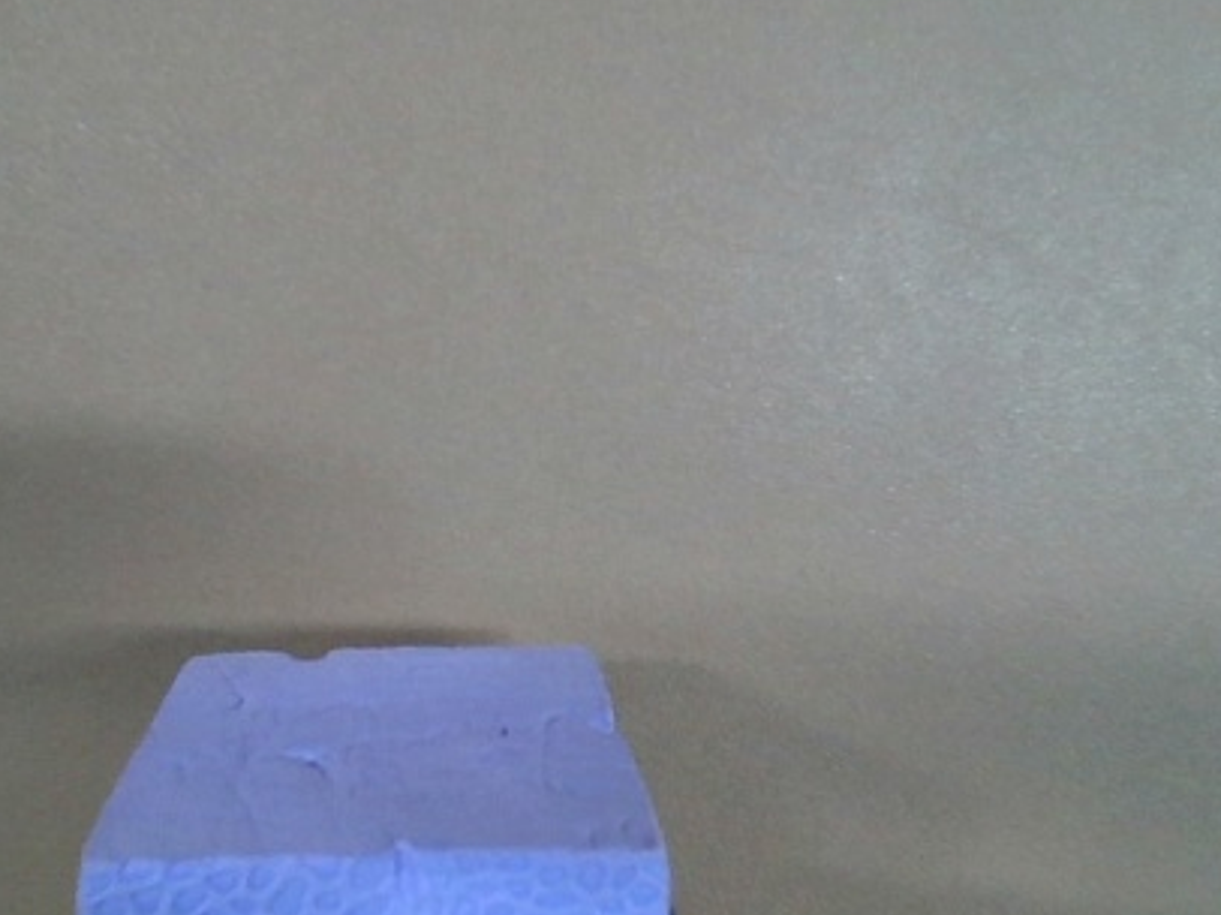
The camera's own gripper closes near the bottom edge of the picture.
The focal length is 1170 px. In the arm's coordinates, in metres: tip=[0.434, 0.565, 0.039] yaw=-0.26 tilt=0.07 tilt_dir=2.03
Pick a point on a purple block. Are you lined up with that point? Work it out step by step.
Purple block: at (377, 886)
Going straight down, the gripper lands at: (397, 910)
Gap right in the image: about 0.004 m
Gap up in the image: about 0.025 m
Image right, in the arm's axes = (cos(yaw), sin(yaw)) = (cos(-0.26), sin(-0.26)) = (0.966, -0.257)
Image up, in the arm's axes = (-sin(yaw), cos(yaw)) = (0.257, 0.966)
Move = gap right * image right + gap up * image up = 0.004 * (0.966, -0.257) + 0.025 * (0.257, 0.966) = (0.010, 0.023) m
Goal = tip + move = (0.434, 0.565) + (0.010, 0.023) = (0.444, 0.588) m
Length of the move = sqrt(0.010^2 + 0.023^2) = 0.025 m
Lined up (within 0.02 m)? 0.025 >= 0.02, so no
